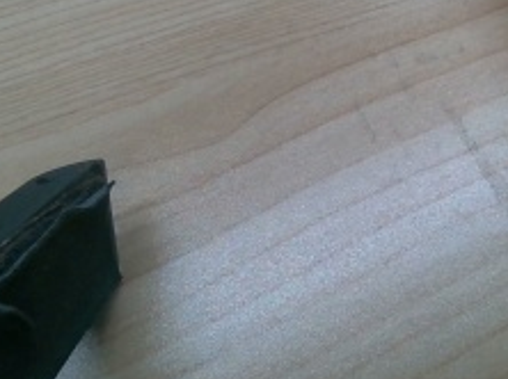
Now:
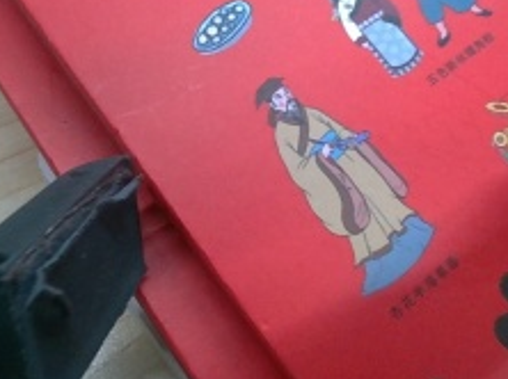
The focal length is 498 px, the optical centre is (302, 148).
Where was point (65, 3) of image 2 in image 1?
out of view
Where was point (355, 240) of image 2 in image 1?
out of view
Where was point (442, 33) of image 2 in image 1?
out of view
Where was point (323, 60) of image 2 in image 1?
out of view
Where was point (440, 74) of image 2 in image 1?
out of view
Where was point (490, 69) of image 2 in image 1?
out of view
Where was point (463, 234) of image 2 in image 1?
out of view
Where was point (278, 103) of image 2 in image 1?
out of view
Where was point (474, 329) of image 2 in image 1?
out of view
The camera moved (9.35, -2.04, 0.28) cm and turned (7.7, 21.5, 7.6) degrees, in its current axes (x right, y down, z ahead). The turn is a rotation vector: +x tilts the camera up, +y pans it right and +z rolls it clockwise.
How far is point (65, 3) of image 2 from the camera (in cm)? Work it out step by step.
Same point in image 1: out of view, so can't triangulate
Depth by eye ≈ 10.4 cm
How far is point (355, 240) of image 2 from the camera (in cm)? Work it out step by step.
Same point in image 1: out of view, so can't triangulate
Depth by eye ≈ 9.4 cm
